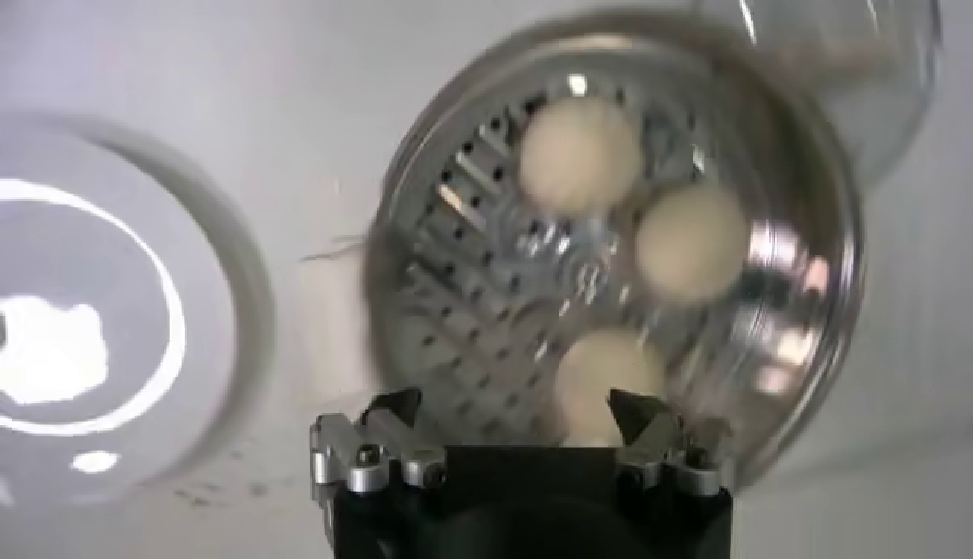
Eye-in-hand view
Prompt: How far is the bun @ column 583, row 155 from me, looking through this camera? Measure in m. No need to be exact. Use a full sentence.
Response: Relative to the camera, the bun @ column 583, row 155 sits at a depth of 0.29 m.

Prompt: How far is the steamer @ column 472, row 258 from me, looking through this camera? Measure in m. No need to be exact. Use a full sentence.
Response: Relative to the camera, the steamer @ column 472, row 258 sits at a depth of 0.34 m.

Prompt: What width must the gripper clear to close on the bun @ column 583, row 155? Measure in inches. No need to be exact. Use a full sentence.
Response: The bun @ column 583, row 155 is roughly 3 in across.

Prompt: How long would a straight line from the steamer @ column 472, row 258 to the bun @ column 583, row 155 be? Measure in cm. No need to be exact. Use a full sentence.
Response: From the steamer @ column 472, row 258 to the bun @ column 583, row 155 it is 10 cm.

